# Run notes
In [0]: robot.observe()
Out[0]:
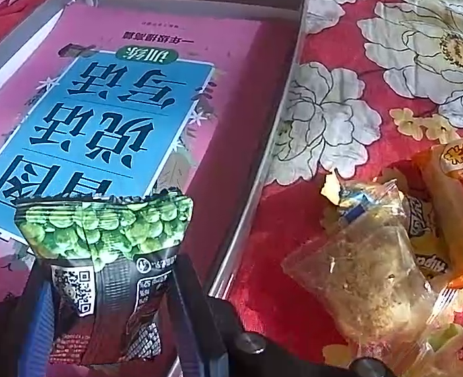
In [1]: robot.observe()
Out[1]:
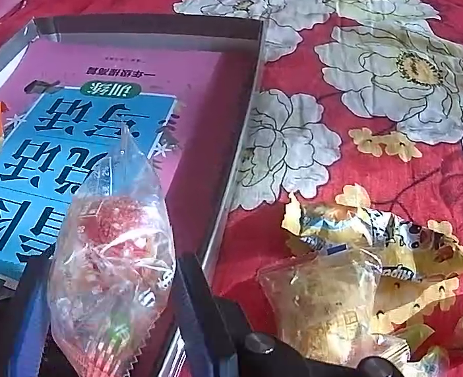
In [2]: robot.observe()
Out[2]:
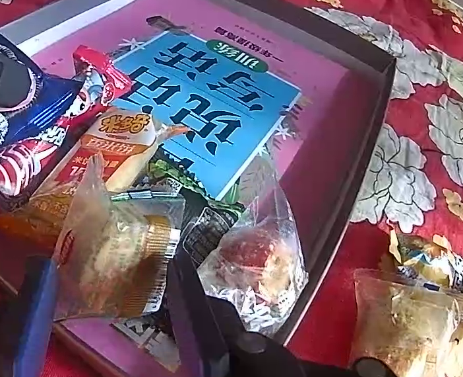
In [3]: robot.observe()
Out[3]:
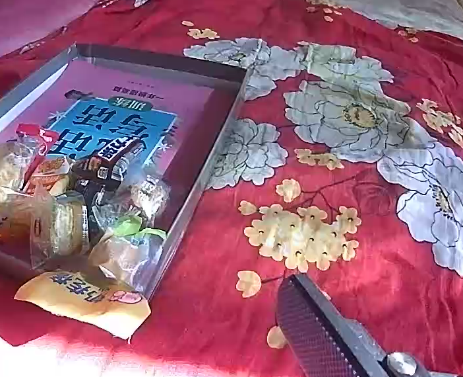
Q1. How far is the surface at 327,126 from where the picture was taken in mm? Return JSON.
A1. {"answer_mm": 412}

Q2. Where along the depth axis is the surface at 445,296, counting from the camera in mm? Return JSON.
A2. {"answer_mm": 276}

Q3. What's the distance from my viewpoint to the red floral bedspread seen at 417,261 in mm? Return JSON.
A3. {"answer_mm": 294}

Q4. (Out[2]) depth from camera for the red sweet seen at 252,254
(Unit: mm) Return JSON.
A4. {"answer_mm": 139}

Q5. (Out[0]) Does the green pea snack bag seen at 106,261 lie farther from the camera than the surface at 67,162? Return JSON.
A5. {"answer": false}

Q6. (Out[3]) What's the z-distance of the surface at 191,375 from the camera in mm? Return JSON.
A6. {"answer_mm": 220}

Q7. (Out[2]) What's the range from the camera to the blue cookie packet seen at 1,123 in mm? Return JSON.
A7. {"answer_mm": 146}

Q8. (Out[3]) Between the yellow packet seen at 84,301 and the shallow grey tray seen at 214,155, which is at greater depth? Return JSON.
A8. {"answer": "shallow grey tray"}

